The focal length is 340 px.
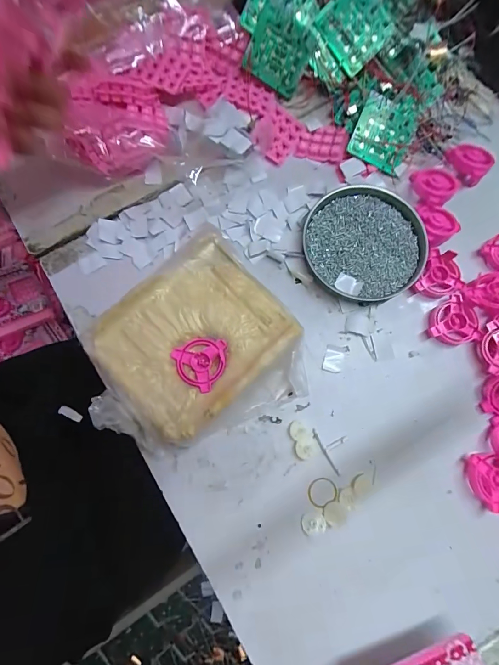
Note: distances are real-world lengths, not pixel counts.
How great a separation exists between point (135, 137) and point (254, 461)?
1.227 feet

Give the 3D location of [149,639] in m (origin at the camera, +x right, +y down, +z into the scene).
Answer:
(-0.185, 0.564, 0.623)

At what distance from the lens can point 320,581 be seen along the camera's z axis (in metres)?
0.334

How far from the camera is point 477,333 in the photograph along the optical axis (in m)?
0.367

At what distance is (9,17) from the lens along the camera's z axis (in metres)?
0.200

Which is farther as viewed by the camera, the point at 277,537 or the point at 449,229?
the point at 449,229

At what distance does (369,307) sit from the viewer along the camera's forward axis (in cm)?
38.6

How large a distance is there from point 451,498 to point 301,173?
0.397m

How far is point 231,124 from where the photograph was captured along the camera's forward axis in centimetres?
39.7

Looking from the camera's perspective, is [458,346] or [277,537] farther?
[458,346]

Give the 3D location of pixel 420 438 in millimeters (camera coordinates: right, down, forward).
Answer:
(180, 112, 356)

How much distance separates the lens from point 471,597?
1.076ft

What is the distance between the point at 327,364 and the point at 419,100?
337 millimetres

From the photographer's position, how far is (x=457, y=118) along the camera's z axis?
0.422 meters

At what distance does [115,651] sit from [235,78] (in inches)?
37.71

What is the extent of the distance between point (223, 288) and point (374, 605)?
352mm

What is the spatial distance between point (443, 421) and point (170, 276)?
0.331 meters

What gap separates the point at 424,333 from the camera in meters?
0.381

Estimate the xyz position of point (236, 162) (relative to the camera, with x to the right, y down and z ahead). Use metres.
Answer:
(-0.015, -0.201, 0.402)

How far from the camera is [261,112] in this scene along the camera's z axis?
420 millimetres

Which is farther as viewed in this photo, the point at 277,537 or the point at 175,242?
the point at 175,242
